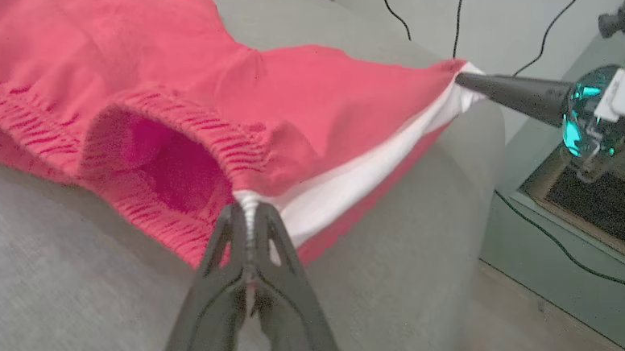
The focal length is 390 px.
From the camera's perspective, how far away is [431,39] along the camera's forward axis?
3.033 feet

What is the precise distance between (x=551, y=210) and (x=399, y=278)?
773 mm

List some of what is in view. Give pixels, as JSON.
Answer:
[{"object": "garment", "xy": [135, 76]}]

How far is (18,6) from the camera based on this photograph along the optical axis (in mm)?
193

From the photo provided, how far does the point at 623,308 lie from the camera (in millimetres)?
861

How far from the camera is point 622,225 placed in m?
0.852

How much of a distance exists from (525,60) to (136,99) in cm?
90.4

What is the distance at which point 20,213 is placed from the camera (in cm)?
15.2

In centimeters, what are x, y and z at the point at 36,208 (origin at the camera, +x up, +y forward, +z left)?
(-1.4, 15.7, 12.2)

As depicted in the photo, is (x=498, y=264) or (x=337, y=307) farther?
(x=498, y=264)

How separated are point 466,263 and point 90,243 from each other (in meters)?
0.258

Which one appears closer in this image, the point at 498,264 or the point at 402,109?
the point at 402,109

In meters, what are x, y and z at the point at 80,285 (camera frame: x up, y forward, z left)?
(-0.044, 0.145, 0.093)

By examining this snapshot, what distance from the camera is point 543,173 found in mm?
876

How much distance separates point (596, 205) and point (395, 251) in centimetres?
78.5

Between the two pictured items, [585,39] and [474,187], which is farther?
[585,39]

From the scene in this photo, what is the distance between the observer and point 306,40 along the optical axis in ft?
1.407

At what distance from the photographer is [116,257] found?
160 mm
